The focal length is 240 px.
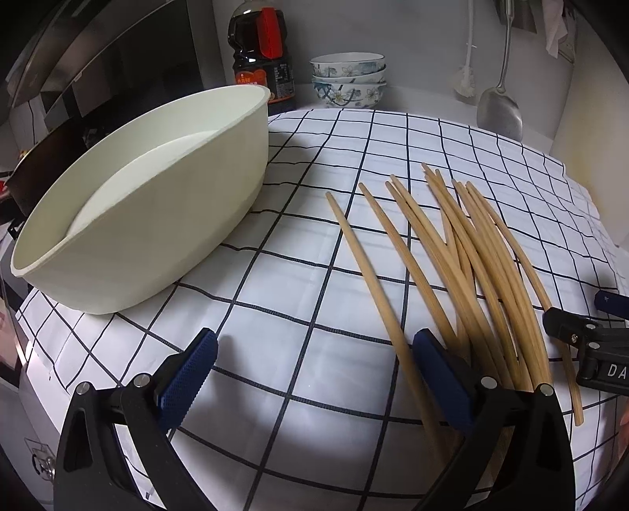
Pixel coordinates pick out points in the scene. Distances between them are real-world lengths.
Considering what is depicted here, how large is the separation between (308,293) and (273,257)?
3.4 centimetres

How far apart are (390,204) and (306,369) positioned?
0.136 metres

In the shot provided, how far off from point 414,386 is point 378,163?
0.200m

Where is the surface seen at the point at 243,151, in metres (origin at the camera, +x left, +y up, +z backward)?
(0.041, 0.065, -0.125)

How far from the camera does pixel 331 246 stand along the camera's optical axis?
15.5 cm

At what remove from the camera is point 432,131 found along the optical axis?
254 mm

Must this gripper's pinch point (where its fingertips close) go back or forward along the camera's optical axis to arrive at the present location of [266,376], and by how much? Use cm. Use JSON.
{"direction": "back", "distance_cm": 2.6}

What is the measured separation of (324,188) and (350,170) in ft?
0.129

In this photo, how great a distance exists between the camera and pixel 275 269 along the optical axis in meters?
0.144

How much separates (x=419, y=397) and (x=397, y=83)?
467 millimetres

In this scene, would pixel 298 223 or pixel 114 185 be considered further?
pixel 114 185

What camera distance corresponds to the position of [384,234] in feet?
0.525

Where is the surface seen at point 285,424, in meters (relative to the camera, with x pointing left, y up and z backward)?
(0.013, -0.072, -0.090)

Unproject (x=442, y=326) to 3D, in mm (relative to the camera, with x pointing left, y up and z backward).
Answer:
(-67, -34, -112)

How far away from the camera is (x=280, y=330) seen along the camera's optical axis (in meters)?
0.120

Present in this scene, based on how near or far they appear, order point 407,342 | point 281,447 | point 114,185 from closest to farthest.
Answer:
point 281,447 → point 407,342 → point 114,185

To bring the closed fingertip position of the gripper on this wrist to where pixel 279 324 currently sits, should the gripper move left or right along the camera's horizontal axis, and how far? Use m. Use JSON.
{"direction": "left", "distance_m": 0.018}

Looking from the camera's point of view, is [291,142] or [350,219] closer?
[350,219]

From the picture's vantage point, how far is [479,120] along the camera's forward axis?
26.5 centimetres

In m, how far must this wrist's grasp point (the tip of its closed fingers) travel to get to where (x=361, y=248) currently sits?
0.057

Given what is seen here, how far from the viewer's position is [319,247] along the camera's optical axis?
6.10 inches

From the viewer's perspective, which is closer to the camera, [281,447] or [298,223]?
[281,447]

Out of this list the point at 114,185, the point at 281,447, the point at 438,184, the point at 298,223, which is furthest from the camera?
the point at 114,185

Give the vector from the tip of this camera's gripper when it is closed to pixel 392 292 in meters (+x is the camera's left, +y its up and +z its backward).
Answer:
(-0.045, 0.018, -0.001)

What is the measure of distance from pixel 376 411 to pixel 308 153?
0.768 feet

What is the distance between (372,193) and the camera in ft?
0.619

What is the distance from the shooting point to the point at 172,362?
75 mm
